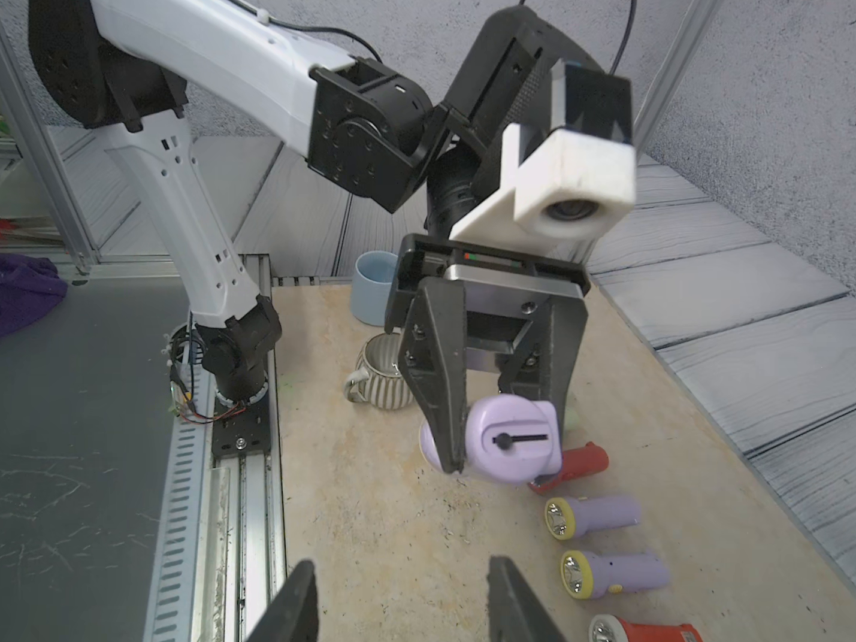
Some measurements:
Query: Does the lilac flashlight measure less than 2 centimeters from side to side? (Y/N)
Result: N
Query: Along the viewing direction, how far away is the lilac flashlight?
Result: The camera is 16.0 centimeters from the lilac flashlight.
